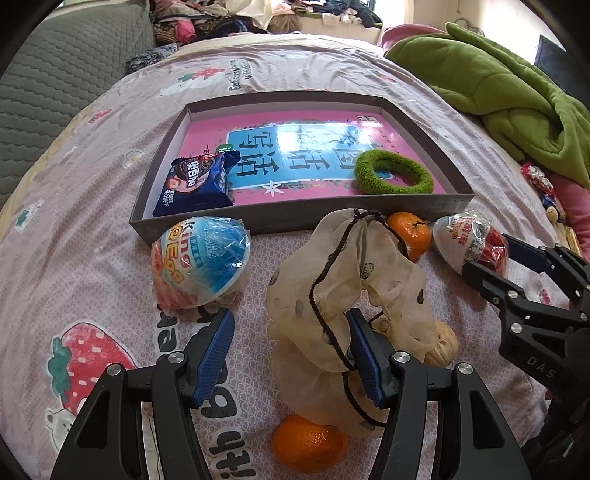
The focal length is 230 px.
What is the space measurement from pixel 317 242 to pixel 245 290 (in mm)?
66

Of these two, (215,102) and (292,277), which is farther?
(215,102)

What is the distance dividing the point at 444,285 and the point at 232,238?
156mm

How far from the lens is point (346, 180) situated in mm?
201

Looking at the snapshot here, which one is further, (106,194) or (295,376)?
(106,194)

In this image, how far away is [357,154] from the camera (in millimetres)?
226

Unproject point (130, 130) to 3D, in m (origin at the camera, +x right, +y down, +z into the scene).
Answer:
(-0.265, -0.202, 0.263)

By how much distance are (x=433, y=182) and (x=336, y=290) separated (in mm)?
164

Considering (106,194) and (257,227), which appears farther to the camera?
(106,194)

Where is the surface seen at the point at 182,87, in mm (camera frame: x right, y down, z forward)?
(-230, -348, 344)

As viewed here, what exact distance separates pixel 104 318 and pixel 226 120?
274 millimetres

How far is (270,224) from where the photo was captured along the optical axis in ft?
0.522

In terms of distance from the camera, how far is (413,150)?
238mm

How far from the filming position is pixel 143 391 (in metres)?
0.058

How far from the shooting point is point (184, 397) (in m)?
0.058

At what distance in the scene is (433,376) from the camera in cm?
6.4

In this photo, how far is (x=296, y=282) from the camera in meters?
0.094

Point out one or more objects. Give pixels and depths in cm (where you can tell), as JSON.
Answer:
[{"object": "cream drawstring pouch", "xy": [347, 281], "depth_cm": 9.2}, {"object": "bed", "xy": [92, 155]}, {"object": "grey tray", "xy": [258, 222], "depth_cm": 15.5}, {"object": "blue King Egg", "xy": [201, 260], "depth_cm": 10.6}]
